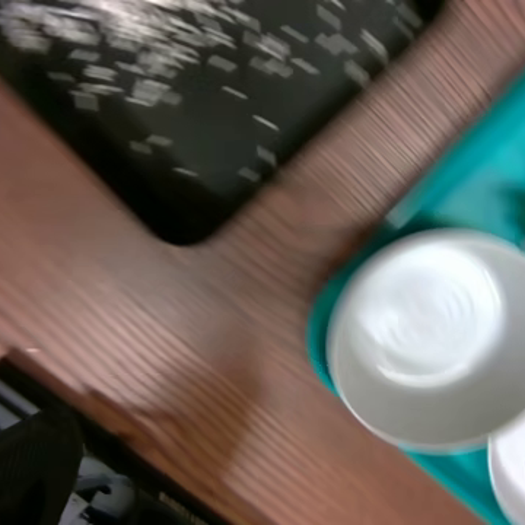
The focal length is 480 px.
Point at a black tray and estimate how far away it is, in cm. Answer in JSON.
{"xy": [190, 131], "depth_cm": 25.7}
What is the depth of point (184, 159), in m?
0.261
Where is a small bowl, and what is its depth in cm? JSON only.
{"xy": [444, 337], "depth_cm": 28.1}
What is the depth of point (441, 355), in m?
0.284
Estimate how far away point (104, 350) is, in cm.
29.4
